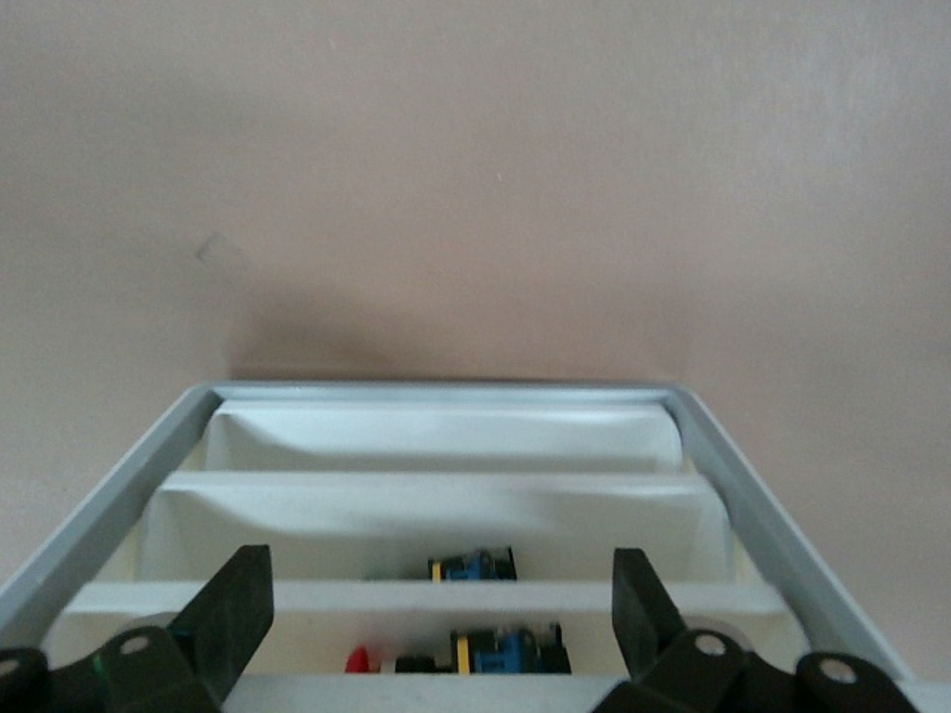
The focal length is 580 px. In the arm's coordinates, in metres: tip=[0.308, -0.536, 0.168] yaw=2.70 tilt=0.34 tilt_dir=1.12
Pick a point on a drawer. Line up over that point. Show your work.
Drawer: at (446, 446)
Where the gripper would land: (461, 344)
Gap right in the picture ≈ -0.009 m
Gap up in the picture ≈ -0.052 m
Picture right, in the arm's axes = (cos(yaw), sin(yaw)) = (cos(2.70), sin(2.70)) = (-0.904, 0.427)
Picture up, in the arm's axes = (-sin(yaw), cos(yaw)) = (-0.427, -0.904)
Move = gap right * picture right + gap up * picture up = -0.009 * (-0.904, 0.427) + (-0.052) * (-0.427, -0.904) = (0.030, 0.043) m
Goal = tip + move = (0.308, -0.536) + (0.030, 0.043) = (0.338, -0.493) m
Length of the move = sqrt(0.030^2 + 0.043^2) = 0.052 m
Already lined up (within 0.02 m)? 0.052 >= 0.02, so no
